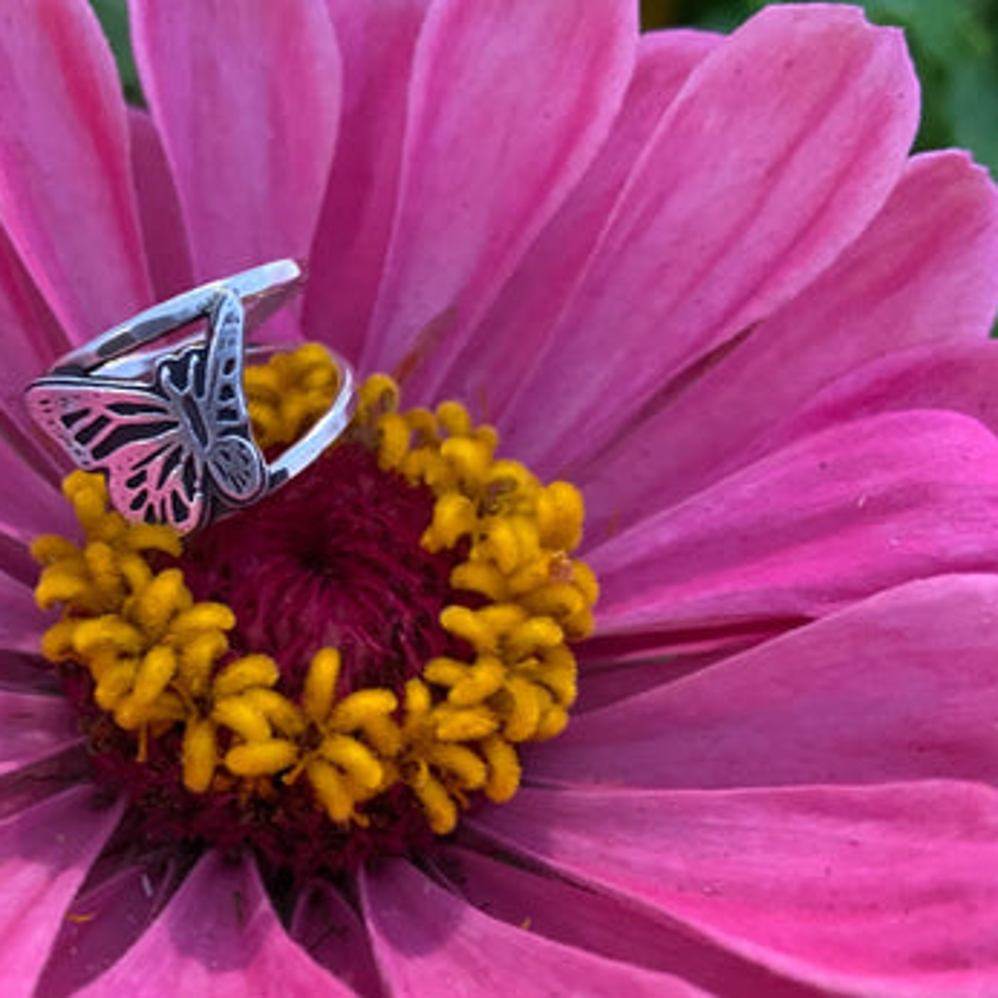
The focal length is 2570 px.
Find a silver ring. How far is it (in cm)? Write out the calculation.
Location: (180, 405)
Edge pixels: (64, 448), (333, 353)
Apparent span = sqrt((333 - 64)^2 + (448 - 353)^2) = 285 px
True span ≈ 1.8 cm
Depth = focal length * true span / apparent span = 2570 * 1.8 / 285 = 16.2 cm
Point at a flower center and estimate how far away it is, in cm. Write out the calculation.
Location: (324, 636)
Edge pixels: (82, 716), (578, 543)
Apparent span = sqrt((578 - 82)^2 + (716 - 543)^2) = 525 px
True span ≈ 3.4 cm
Depth = focal length * true span / apparent span = 2570 * 3.4 / 525 = 16.6 cm
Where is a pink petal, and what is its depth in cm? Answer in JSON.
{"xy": [849, 886], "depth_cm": 14.8}
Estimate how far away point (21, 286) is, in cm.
17.7
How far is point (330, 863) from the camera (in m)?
0.164
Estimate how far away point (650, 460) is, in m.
0.183
